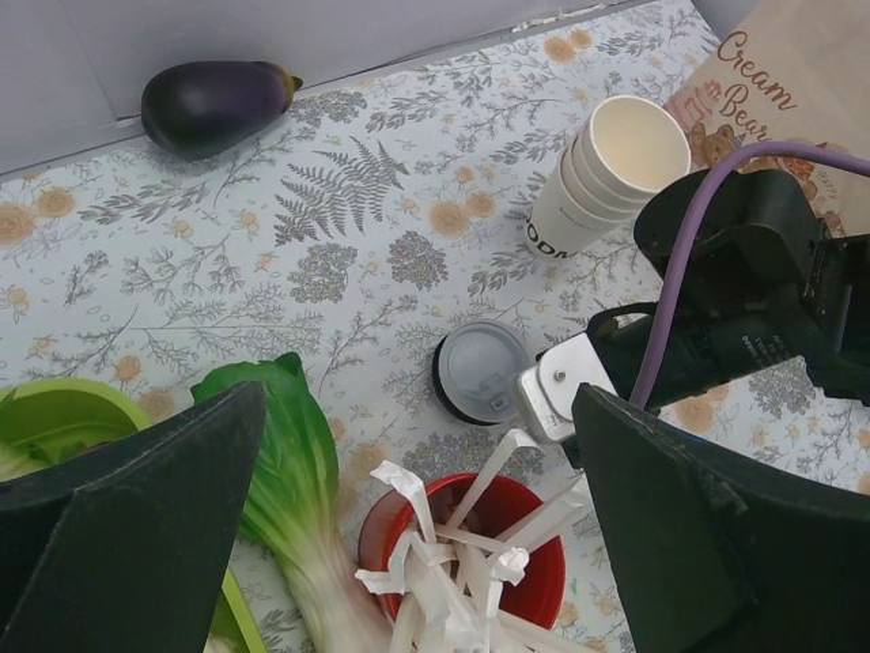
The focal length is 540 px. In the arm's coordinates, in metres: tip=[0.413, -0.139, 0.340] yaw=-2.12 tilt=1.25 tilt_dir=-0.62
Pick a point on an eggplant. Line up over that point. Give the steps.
Eggplant: at (219, 102)
Where the gripper would land: (336, 483)
Error right in the picture: about -0.124 m
Error up in the picture: about 0.306 m
Picture right, in the arm's axes = (cos(yaw), sin(yaw)) = (cos(-2.12), sin(-2.12)) = (-0.522, -0.853)
Picture up, in the arm's axes = (-sin(yaw), cos(yaw)) = (0.853, -0.522)
Move = error right * picture right + error up * picture up = -0.124 * (-0.522, -0.853) + 0.306 * (0.853, -0.522) = (0.326, -0.054) m
Goal = tip + move = (0.413, -0.139) + (0.326, -0.054) = (0.739, -0.193) m
Distance to move = sqrt(0.326^2 + (-0.054)^2) = 0.330 m
Lined up before the move (within 0.02 m)? 0.330 >= 0.02, so no
